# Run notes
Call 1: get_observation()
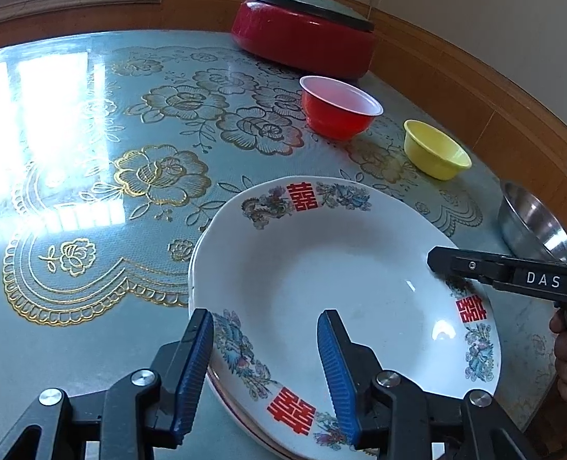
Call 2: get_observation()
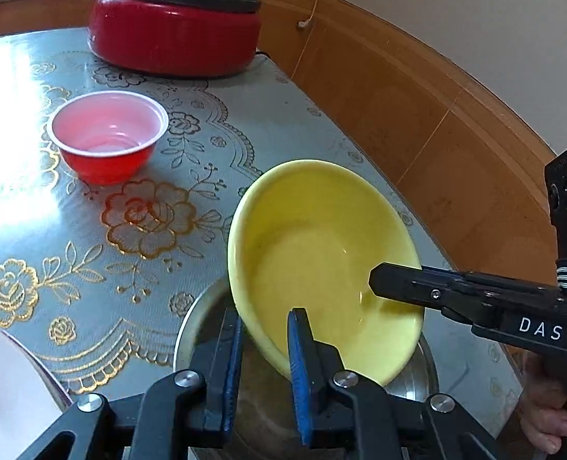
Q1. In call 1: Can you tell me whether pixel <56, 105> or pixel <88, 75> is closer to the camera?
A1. pixel <56, 105>

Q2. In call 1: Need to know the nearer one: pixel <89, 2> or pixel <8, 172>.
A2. pixel <8, 172>

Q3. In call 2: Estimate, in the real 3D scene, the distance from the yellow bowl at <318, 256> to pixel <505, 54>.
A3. approximately 107.2 cm

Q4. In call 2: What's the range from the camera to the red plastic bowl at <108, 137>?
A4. approximately 29.3 cm

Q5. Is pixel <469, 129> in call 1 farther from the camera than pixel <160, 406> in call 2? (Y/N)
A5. Y

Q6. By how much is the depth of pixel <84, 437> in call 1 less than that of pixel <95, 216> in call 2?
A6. 18.6 cm

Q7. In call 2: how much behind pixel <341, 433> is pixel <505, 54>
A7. approximately 66.2 cm

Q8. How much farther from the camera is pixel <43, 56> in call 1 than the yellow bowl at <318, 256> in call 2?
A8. 24.0 cm

